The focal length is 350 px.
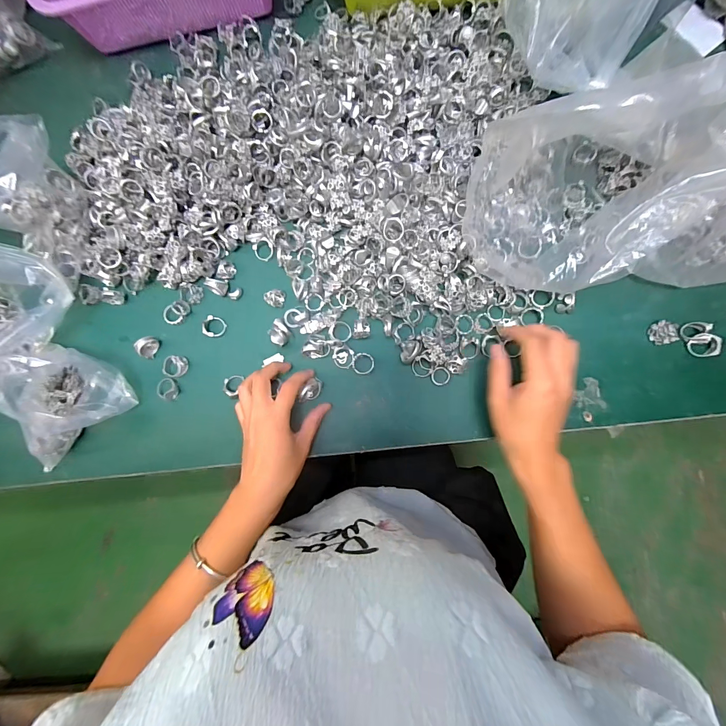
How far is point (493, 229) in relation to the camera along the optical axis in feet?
1.286

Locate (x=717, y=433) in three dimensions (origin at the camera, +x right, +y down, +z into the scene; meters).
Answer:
(1.064, 0.212, 1.051)

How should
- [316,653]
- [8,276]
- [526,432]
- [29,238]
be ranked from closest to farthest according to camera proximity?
[316,653] → [526,432] → [8,276] → [29,238]

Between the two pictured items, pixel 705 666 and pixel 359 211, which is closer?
pixel 359 211

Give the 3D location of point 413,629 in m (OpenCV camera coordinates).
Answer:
(0.026, 0.140, 0.184)

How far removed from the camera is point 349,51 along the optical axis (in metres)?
0.409

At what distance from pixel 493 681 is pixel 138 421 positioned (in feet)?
1.304

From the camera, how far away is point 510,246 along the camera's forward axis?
0.391 metres

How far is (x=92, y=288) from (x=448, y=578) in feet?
1.545

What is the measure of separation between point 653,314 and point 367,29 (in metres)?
0.486

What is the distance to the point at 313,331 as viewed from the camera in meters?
0.399

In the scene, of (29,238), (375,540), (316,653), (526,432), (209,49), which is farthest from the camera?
(209,49)

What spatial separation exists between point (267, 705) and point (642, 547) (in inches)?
51.74

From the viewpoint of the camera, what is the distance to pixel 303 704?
0.527ft

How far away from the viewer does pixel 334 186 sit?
0.379m

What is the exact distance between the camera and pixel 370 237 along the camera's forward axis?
39.3 centimetres

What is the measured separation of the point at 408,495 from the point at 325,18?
2.016 feet

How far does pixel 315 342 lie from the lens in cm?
38.7

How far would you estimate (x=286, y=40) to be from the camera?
44.1 cm

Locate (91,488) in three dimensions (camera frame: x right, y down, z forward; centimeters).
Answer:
(-83.7, 38.7, 108.2)

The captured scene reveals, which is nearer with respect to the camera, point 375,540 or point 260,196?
point 375,540

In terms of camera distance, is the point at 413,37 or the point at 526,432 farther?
the point at 413,37

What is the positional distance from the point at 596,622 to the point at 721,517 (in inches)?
46.69
